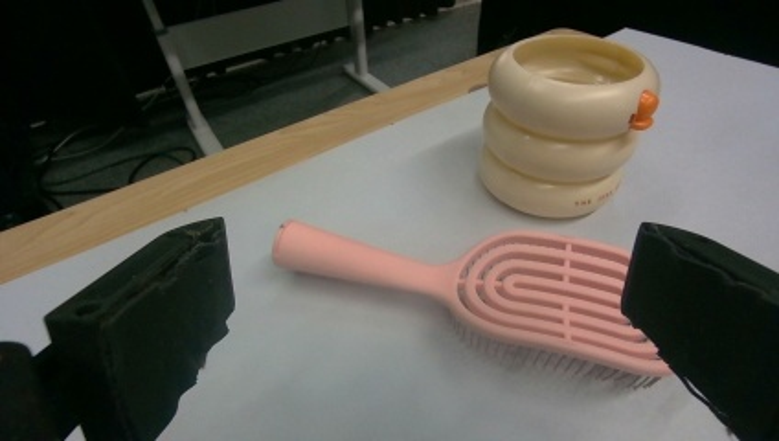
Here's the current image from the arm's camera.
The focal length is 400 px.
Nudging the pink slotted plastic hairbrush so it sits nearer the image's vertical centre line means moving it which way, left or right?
left
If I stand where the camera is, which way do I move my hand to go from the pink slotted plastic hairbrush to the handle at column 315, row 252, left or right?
left
